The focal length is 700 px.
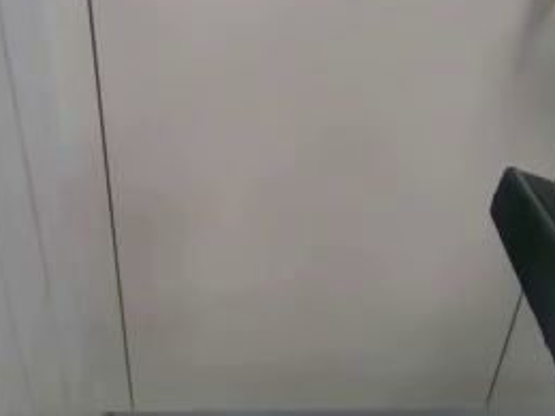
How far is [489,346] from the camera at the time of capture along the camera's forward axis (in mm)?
790

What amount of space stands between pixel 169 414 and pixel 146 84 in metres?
0.416

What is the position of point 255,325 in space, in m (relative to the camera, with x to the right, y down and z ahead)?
(-0.025, 0.123, 0.727)

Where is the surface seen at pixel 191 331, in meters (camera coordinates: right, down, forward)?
(-0.092, 0.130, 0.720)

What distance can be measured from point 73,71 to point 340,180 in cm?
25.2

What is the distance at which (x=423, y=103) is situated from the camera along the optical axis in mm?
606

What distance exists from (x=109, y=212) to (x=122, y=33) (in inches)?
6.75

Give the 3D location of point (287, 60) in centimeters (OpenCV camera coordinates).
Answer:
(0.6, -11.8, 56.8)

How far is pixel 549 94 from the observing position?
24.26 inches

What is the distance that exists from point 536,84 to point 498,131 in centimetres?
4.8

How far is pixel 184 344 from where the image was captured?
0.729 meters

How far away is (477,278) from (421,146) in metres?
0.175

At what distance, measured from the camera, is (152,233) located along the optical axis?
0.644 meters

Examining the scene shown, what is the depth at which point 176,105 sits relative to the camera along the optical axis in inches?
22.67

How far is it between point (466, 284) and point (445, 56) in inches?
9.94

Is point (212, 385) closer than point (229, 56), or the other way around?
point (229, 56)

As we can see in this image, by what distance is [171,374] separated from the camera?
2.481 feet

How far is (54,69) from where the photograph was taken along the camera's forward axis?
0.546 metres

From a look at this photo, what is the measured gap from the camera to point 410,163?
2.092ft
